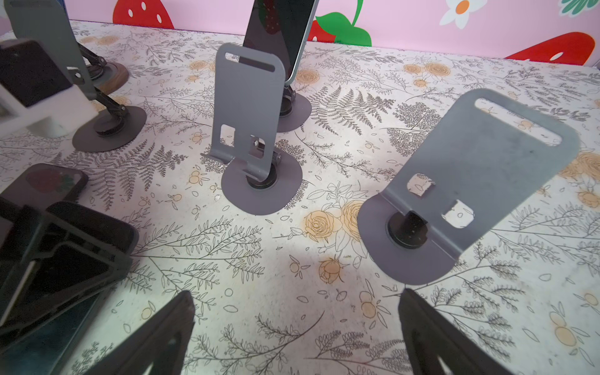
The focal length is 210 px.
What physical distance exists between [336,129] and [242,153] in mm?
142

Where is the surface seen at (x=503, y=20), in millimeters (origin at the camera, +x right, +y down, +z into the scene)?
(355, -258, 359)

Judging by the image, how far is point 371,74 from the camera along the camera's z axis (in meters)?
0.34

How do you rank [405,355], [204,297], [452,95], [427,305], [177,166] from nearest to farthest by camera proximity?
[427,305] → [405,355] → [204,297] → [177,166] → [452,95]

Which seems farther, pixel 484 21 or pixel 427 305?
pixel 484 21

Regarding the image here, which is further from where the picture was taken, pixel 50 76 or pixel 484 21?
pixel 484 21

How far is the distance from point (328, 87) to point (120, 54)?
1.258 ft

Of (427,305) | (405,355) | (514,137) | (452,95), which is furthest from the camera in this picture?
(452,95)

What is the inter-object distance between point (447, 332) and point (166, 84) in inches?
16.06

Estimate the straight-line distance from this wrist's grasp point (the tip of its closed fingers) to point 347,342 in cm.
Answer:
8.8

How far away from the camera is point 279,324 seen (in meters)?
0.16

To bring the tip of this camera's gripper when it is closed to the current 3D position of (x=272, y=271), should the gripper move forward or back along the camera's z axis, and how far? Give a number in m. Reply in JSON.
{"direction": "forward", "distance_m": 0.083}

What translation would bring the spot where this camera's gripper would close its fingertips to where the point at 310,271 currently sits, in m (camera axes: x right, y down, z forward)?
(0.013, 0.020, 0.083)

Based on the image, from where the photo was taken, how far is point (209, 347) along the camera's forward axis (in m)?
0.15

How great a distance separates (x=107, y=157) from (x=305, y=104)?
0.25 m

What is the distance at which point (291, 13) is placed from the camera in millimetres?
211

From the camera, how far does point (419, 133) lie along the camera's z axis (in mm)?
266

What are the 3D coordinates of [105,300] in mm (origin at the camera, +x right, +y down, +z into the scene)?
(-151, 88, 166)

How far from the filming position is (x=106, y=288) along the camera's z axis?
15.7 cm

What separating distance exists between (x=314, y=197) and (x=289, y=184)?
1.20 inches

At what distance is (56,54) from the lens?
208 millimetres

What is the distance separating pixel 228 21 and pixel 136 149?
1.136 feet

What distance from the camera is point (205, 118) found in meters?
0.28

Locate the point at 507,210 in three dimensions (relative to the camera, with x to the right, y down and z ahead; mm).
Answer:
(119, 15, 118)

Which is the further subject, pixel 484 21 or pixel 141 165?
pixel 484 21

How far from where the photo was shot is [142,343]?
0.07 meters

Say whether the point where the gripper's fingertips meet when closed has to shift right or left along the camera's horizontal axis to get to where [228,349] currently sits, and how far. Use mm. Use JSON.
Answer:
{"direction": "left", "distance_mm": 47}
